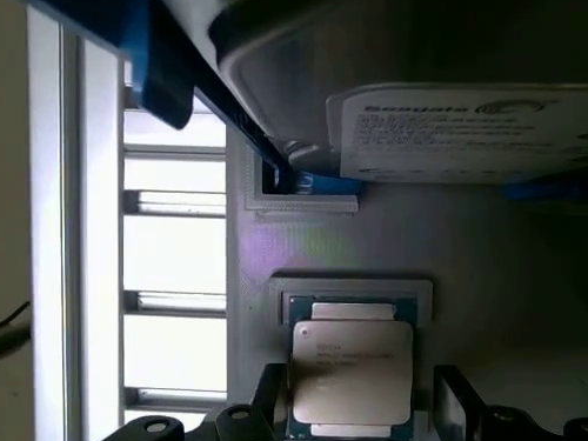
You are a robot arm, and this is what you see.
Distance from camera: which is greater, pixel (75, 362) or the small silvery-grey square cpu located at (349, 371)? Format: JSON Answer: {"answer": "pixel (75, 362)"}
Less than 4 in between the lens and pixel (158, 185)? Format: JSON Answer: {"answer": false}
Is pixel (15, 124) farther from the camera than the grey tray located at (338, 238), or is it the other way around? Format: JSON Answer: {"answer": "pixel (15, 124)"}
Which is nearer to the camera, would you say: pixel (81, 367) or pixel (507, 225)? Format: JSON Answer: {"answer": "pixel (507, 225)"}
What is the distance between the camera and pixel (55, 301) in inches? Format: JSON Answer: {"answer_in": 7.3}
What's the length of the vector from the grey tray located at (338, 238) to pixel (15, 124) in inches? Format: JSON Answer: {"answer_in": 44.6}
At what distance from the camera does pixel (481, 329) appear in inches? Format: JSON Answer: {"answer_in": 6.5}
